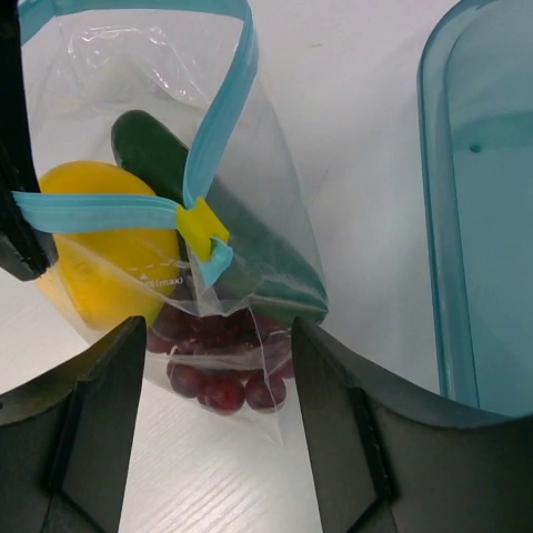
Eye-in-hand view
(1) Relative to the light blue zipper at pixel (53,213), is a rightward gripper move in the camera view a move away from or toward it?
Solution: away from
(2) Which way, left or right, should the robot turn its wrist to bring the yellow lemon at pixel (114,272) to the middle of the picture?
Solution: left
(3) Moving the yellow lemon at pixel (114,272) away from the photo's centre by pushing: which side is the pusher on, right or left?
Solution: right
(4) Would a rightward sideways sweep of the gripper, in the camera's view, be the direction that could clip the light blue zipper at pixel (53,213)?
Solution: no
